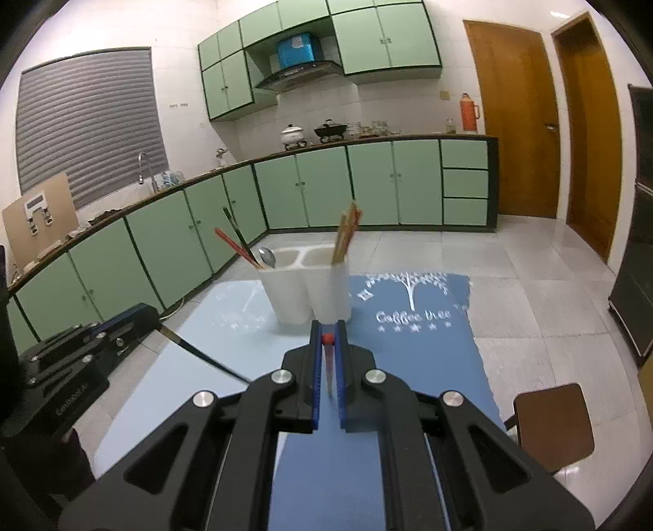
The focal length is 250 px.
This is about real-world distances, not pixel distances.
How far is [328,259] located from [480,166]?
1718mm

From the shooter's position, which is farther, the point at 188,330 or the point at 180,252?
the point at 180,252

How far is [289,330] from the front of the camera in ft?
1.430

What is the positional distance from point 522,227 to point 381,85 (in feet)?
5.992

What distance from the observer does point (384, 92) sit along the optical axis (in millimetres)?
1878

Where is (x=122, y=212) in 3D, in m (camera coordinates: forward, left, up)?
(1.082, 1.209, 0.325)

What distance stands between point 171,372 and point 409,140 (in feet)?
6.227

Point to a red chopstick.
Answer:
[329,368]

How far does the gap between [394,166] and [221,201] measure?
4.566 feet

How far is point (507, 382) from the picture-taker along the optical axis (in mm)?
684

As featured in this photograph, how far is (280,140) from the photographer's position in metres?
2.480

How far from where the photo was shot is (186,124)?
6.257 feet

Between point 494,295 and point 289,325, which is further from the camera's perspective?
point 494,295

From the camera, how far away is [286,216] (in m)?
2.346

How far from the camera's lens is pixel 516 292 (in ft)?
3.529

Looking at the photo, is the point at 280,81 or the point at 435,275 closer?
the point at 435,275

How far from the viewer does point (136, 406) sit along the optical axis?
289 mm

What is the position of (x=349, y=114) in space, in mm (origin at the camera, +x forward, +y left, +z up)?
(2099, -208, 1483)
